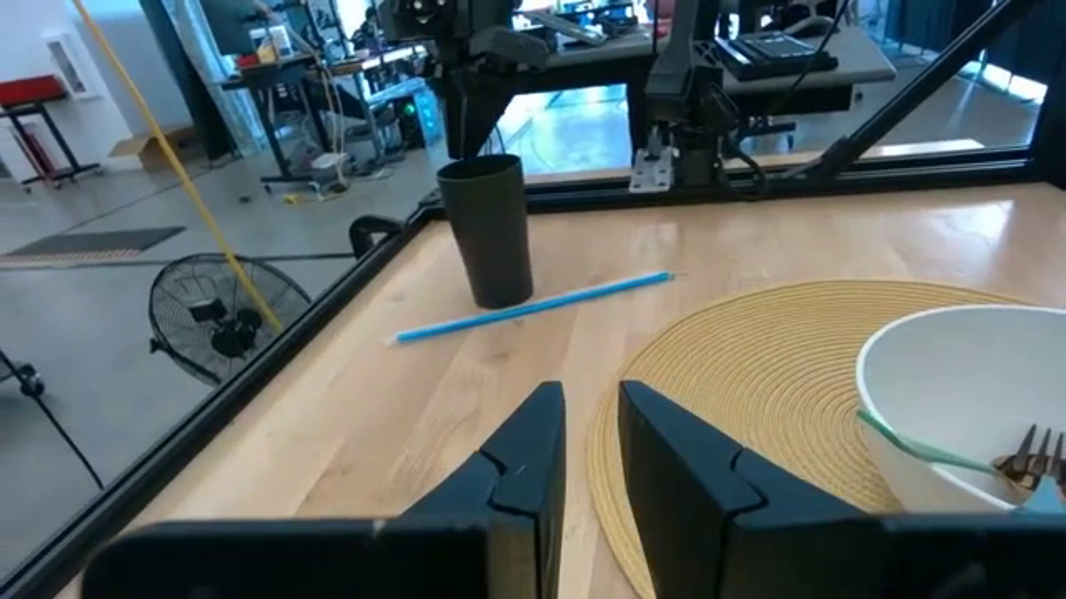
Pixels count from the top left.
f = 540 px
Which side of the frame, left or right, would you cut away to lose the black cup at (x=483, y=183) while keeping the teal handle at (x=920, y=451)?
left

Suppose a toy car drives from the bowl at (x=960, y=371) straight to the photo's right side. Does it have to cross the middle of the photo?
no

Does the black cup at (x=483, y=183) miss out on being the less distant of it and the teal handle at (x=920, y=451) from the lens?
yes

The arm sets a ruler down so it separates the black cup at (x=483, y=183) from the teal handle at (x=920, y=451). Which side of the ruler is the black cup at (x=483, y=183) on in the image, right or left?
left

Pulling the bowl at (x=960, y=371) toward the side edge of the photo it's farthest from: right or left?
left

